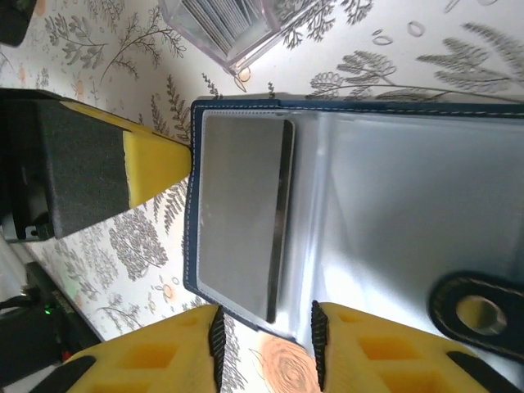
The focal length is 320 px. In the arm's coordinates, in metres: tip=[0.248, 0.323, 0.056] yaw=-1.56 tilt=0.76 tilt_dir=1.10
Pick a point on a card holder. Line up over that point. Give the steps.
Card holder: at (395, 196)
Going straight down, the gripper lands at: (339, 274)
Gap right in the picture: about 0.021 m
Gap up in the picture: about 0.033 m
Picture right, in the arm's axes = (cos(yaw), sin(yaw)) = (cos(-1.56), sin(-1.56)) = (0.011, -1.000)
Picture up, in the arm's axes = (-sin(yaw), cos(yaw)) = (1.000, 0.011)
Move = gap right * picture right + gap up * picture up = 0.021 * (0.011, -1.000) + 0.033 * (1.000, 0.011) = (0.033, -0.021) m
Target = tip + move = (0.248, 0.323) + (0.033, -0.021) = (0.281, 0.302) m
Length of the move = sqrt(0.033^2 + (-0.021)^2) = 0.039 m
Lined up before moving (within 0.02 m)? 0.039 >= 0.02, so no
